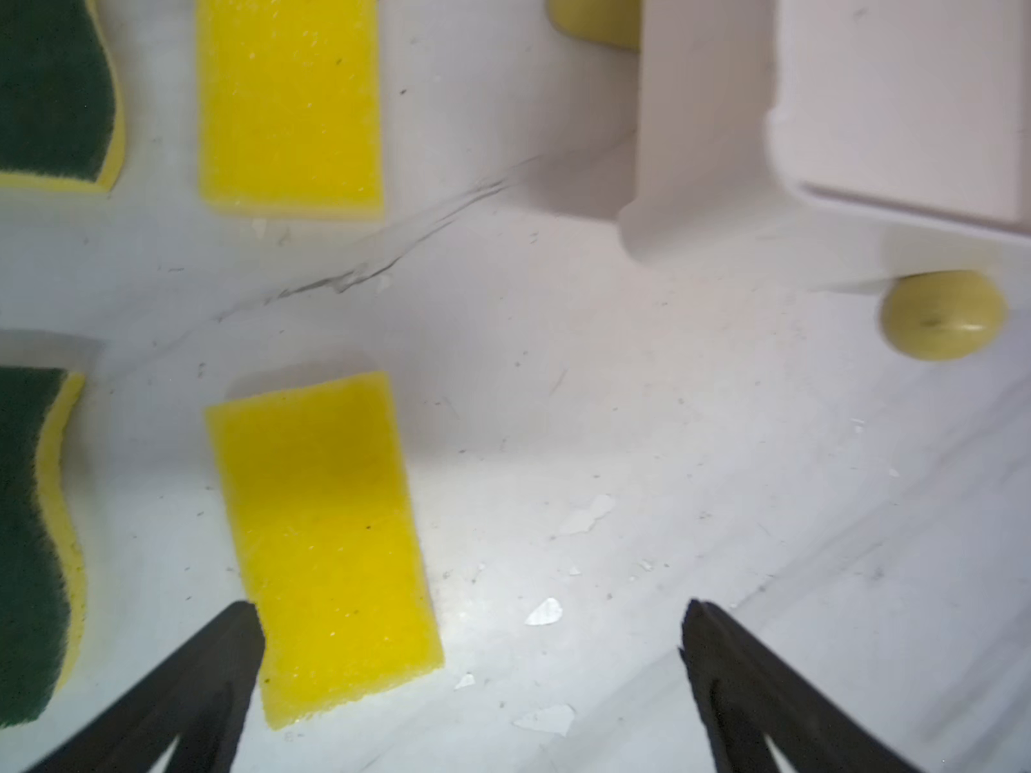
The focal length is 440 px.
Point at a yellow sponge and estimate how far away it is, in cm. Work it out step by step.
Location: (287, 55)
Edges: (202, 111), (379, 106)
Apparent size = sqrt((379 - 202)**2 + (111 - 106)**2) = 177 px
Real size ~ 6.7 cm
Distance from the camera = focal length * real size / apparent size = 440 * 6.7 / 177 = 16.7 cm
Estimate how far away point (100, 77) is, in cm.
15.9
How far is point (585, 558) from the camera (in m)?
0.215
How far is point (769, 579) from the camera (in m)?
0.240
